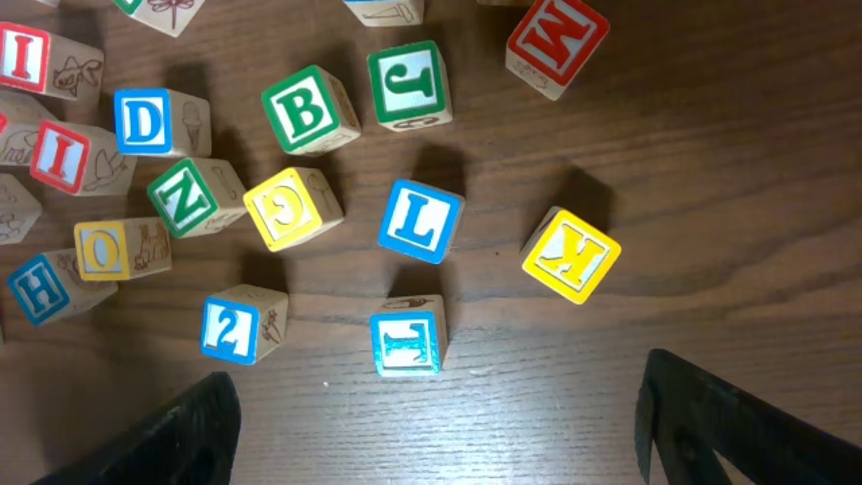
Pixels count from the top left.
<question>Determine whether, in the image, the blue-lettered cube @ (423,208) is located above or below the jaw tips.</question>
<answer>Above.</answer>
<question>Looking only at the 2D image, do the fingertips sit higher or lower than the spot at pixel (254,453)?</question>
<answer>Higher.</answer>
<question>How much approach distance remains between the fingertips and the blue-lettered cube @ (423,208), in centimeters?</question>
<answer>~10.5 centimeters.</answer>
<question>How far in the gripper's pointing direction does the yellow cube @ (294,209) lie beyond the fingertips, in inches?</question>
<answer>~4.5 inches.</answer>
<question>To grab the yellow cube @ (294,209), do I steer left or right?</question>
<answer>Left.</answer>
